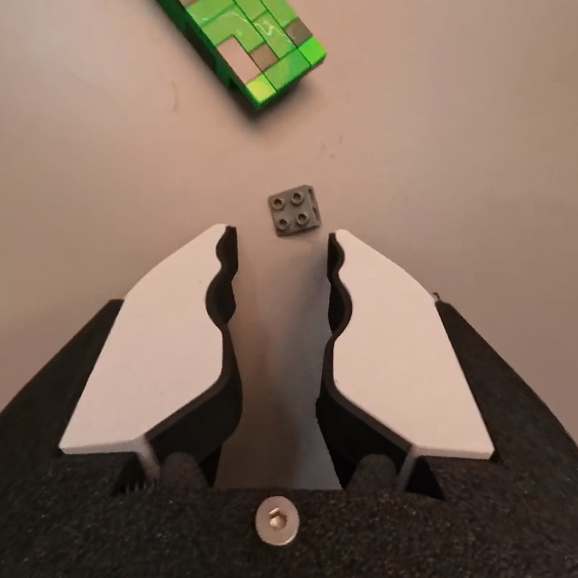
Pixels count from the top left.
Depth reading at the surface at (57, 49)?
About 0.128 metres

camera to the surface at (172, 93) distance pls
About 0.137 metres

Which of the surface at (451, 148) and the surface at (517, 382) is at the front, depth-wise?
The surface at (517, 382)

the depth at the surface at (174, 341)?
About 0.082 metres

